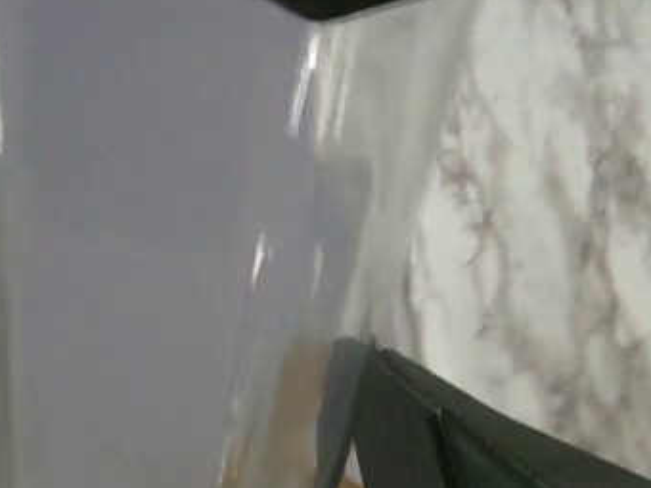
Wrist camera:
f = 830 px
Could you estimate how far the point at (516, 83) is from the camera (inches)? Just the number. 22.9
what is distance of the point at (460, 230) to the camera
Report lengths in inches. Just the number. 25.5
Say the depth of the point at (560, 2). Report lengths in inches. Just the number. 21.2
